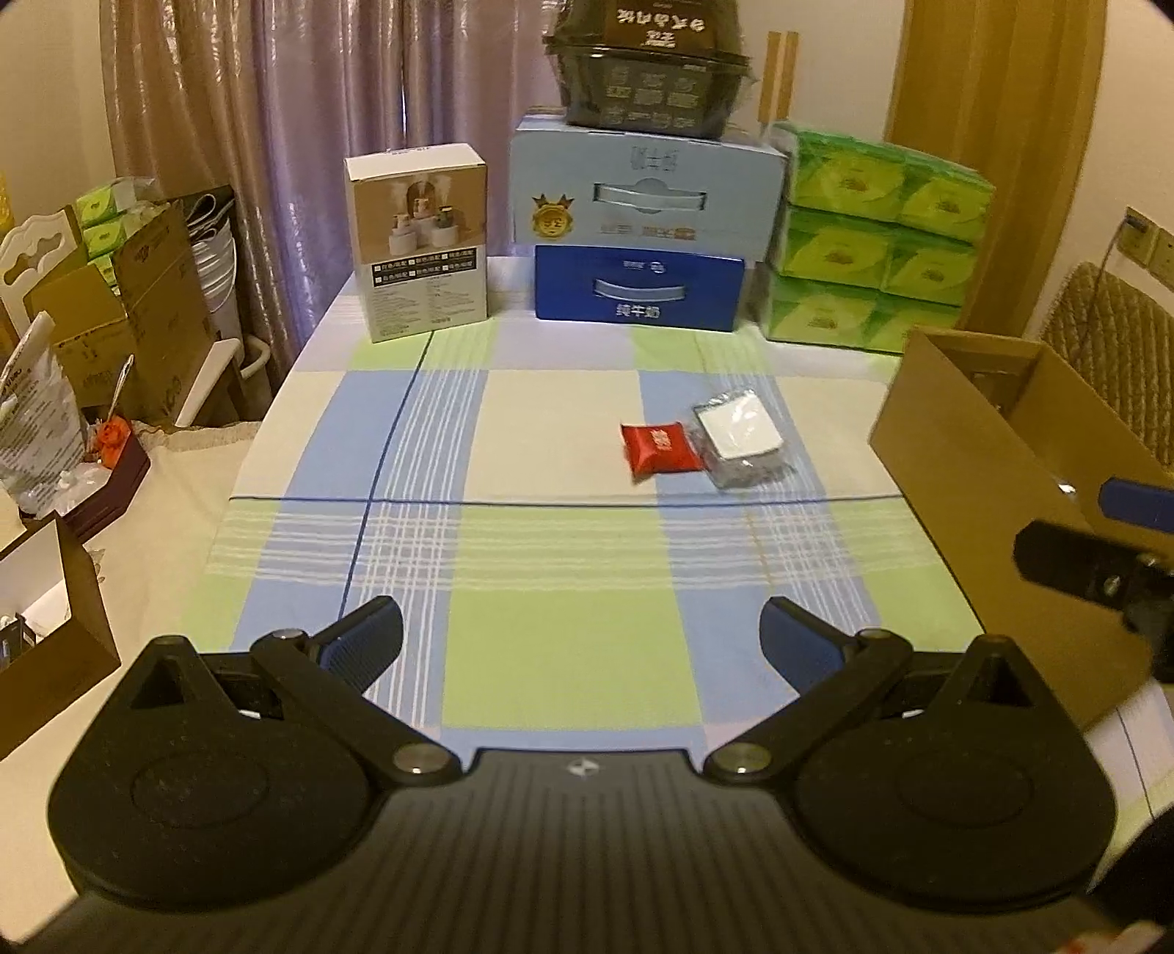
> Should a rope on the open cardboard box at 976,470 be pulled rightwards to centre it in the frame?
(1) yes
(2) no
(2) no
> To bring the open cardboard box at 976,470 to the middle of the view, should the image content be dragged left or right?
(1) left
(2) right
(1) left
